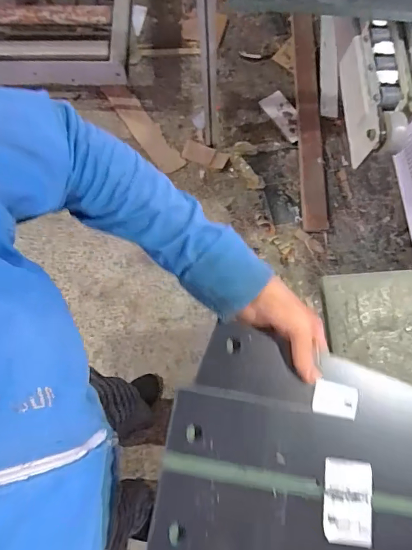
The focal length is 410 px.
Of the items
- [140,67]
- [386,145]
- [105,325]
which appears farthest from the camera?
[140,67]

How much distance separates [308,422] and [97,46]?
1.39m

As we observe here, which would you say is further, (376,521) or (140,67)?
(140,67)

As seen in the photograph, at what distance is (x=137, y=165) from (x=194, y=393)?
0.721ft

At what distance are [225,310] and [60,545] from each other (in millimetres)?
225

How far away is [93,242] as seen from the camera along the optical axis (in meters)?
1.47

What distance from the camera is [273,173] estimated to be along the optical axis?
153.5 cm

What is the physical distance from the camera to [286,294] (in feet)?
1.26

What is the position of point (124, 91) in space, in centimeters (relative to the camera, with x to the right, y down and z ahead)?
(-32.4, -72.8, 159.0)

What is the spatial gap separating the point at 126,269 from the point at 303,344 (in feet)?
3.65

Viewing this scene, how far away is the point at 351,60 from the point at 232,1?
0.677 feet

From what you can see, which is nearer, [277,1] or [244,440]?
[244,440]

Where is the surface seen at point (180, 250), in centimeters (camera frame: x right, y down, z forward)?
(-2.4, -2.4, 38.7)

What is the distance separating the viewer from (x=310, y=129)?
154.0 cm

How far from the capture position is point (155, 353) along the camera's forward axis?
4.553ft

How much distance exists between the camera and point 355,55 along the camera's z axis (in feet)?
2.01

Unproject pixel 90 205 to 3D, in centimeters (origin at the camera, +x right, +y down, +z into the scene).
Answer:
(-10.8, -6.5, 38.1)

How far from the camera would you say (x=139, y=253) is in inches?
57.49

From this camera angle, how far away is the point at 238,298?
39.2cm

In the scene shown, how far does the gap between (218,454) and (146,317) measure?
104.2 centimetres

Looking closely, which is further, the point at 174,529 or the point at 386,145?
the point at 386,145

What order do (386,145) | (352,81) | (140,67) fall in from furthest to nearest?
(140,67) → (352,81) → (386,145)

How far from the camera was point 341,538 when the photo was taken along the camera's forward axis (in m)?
0.36
